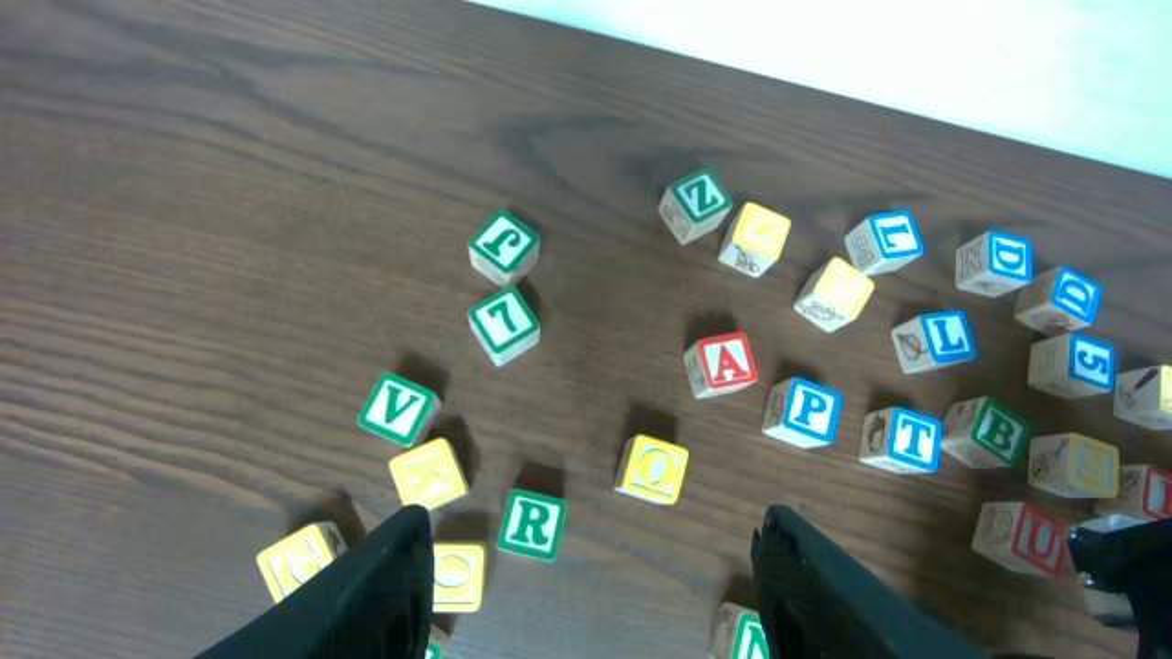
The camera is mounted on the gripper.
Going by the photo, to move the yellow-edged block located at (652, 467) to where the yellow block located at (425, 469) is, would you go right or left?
Left.
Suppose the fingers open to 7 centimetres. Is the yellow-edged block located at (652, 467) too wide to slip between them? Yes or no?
No.
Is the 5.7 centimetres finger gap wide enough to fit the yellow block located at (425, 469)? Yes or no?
Yes.
